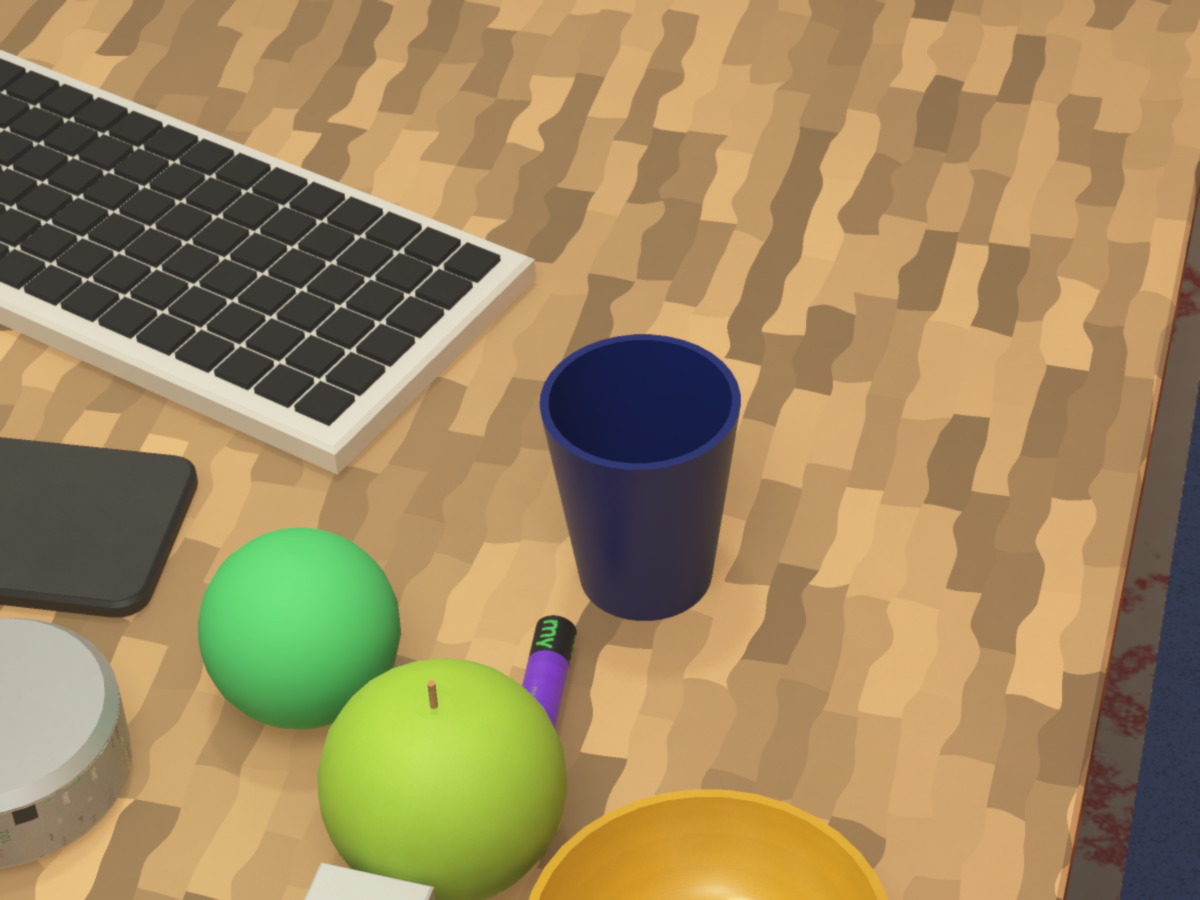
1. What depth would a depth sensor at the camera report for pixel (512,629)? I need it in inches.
37.5 in
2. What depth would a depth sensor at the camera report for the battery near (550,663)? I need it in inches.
36.3 in
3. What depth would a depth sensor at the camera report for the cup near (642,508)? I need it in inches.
35.6 in
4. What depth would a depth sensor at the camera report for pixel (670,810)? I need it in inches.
33.8 in
